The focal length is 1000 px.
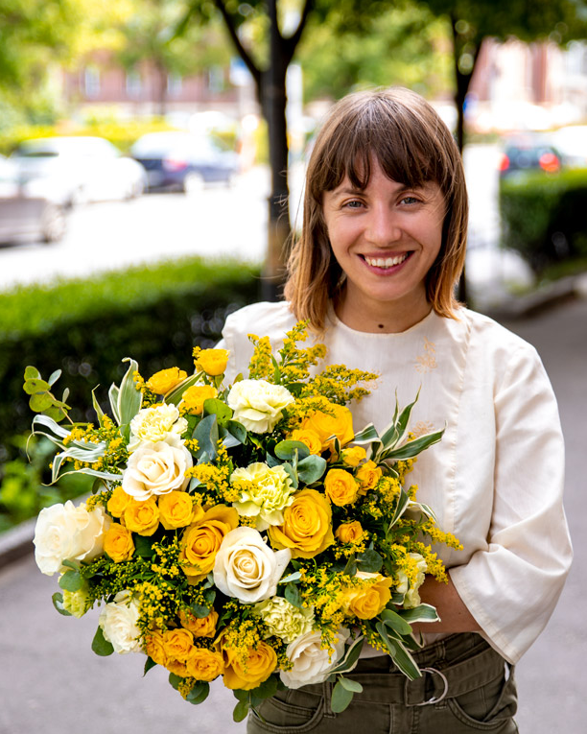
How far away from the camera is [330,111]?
192cm

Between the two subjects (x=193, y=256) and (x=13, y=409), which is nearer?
(x=13, y=409)

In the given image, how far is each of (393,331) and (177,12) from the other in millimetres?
43548

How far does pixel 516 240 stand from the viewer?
13887 mm

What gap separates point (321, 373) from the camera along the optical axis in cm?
185

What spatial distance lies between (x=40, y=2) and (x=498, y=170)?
1154cm

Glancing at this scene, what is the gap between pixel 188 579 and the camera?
158 centimetres

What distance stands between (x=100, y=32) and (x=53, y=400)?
27967 millimetres

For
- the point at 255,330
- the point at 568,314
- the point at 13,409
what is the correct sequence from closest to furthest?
the point at 255,330
the point at 13,409
the point at 568,314

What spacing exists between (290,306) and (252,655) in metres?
0.74

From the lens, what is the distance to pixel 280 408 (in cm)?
163

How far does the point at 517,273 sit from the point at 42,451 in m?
11.2

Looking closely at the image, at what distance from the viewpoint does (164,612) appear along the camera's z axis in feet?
5.10

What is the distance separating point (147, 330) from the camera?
6.39 metres

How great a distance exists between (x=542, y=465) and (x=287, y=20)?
22089mm

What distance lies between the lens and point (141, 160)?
2911cm

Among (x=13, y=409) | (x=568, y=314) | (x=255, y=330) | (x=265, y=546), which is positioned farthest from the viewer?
(x=568, y=314)

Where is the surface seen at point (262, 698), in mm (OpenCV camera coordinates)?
(-51, 539, 1622)

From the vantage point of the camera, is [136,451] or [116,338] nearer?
[136,451]

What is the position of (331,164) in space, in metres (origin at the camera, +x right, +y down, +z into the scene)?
(0.07, -0.37, 1.81)

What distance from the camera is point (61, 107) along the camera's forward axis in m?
43.9

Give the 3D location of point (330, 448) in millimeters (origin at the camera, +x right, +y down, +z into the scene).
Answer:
(61, 135, 1659)

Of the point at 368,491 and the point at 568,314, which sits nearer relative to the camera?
the point at 368,491
